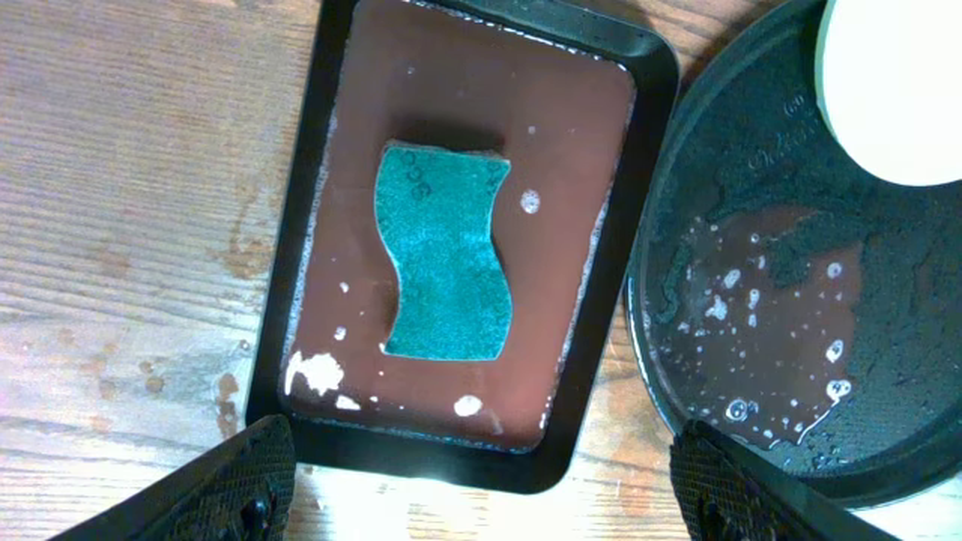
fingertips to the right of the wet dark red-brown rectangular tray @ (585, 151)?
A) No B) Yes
A
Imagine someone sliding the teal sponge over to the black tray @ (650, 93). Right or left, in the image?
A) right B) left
A
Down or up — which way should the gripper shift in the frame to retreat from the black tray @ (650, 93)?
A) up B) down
B
